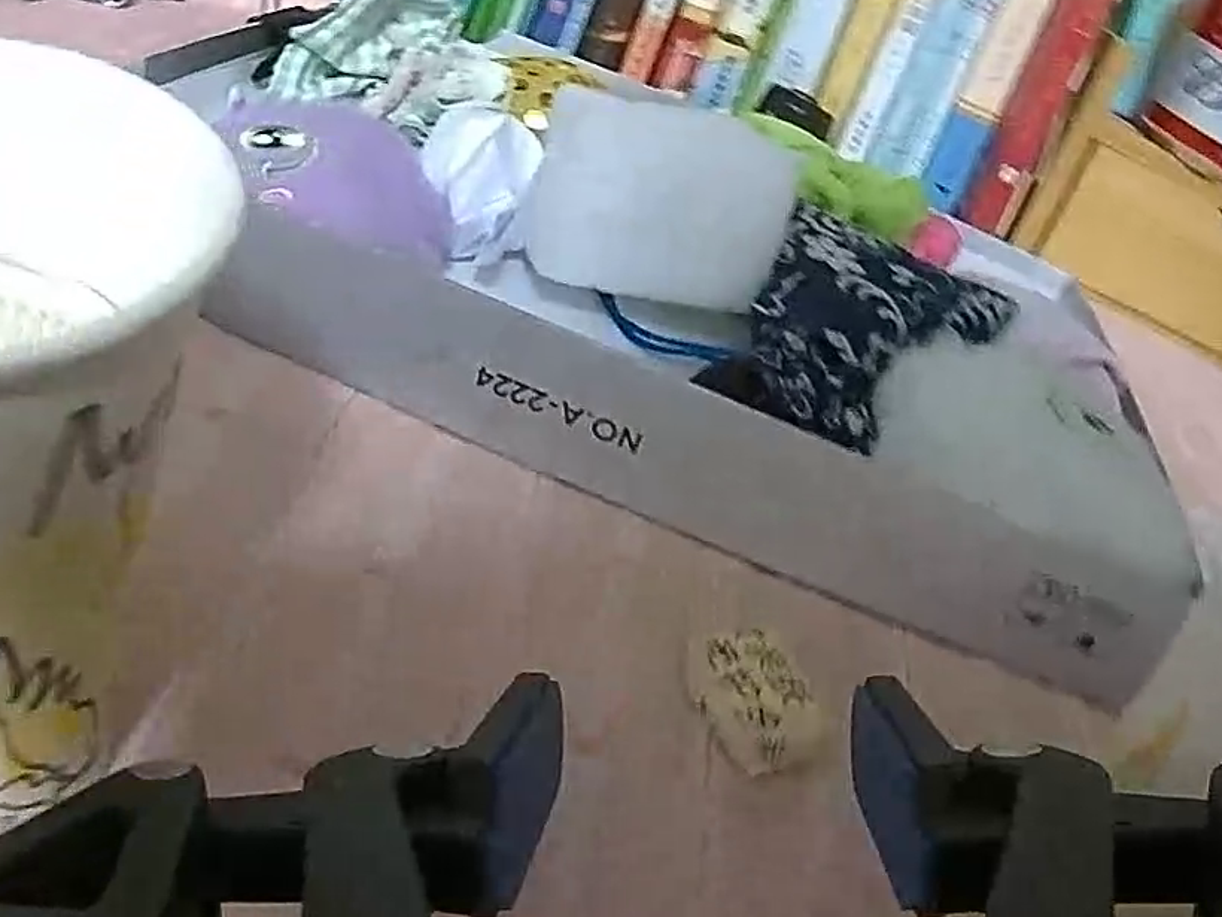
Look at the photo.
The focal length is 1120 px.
Query: From the camera's view, which way should the white tissue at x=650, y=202 be slid if it is meant to get closer to the purple plush toy sideways: left or right?
Result: left
Query: If this photo were rotated 90 degrees clockwise, would the purple plush toy be above or below the white tissue?
Result: above
